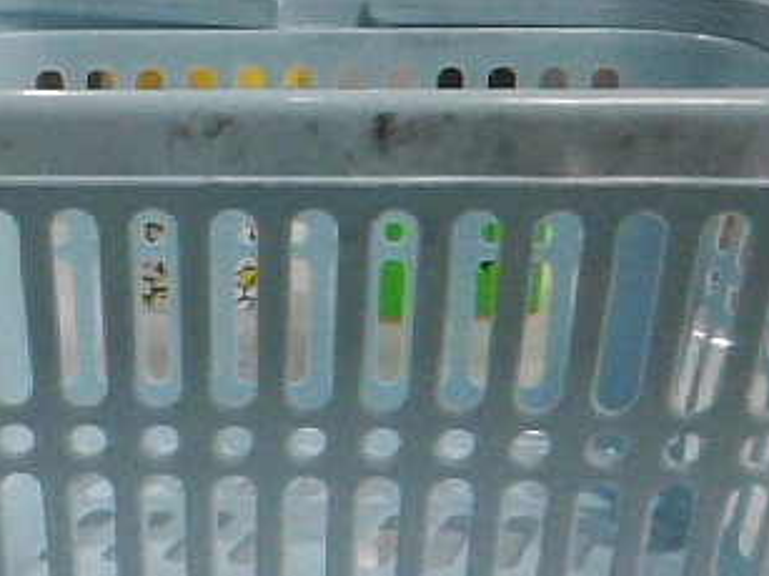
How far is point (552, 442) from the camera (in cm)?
31.4
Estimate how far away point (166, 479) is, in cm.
32.4
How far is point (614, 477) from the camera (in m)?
0.318
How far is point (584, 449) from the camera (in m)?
0.315
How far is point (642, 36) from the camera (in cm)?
45.7
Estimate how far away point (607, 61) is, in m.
0.461
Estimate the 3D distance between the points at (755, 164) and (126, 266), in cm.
14.2
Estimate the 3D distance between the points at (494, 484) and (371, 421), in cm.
3.7
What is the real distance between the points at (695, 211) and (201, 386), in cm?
12.5
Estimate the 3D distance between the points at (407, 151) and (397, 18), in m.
0.220
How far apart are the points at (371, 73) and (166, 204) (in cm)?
20.3
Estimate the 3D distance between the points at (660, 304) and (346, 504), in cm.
9.3
